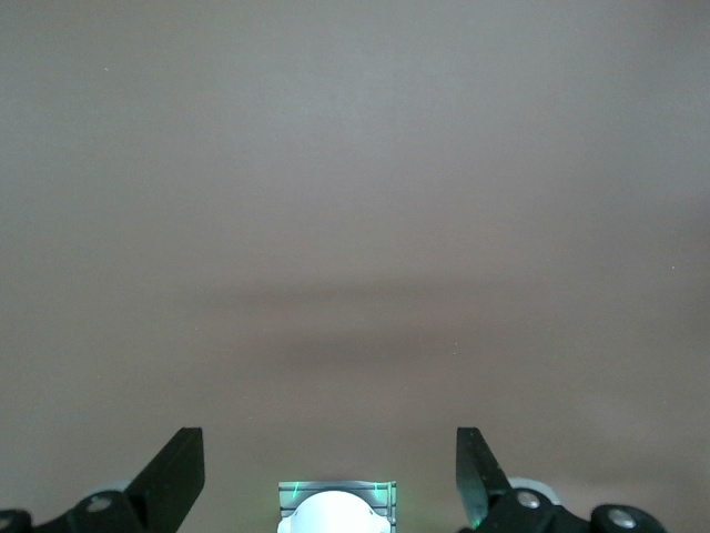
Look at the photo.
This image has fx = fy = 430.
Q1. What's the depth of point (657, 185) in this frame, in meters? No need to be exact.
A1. 0.61

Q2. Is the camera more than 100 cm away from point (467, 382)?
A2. Nope

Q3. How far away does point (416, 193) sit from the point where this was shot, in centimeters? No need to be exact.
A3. 61

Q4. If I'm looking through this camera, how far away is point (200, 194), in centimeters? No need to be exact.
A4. 60

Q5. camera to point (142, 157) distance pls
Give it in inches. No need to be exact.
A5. 23

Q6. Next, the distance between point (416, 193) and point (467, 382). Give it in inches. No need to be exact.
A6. 12

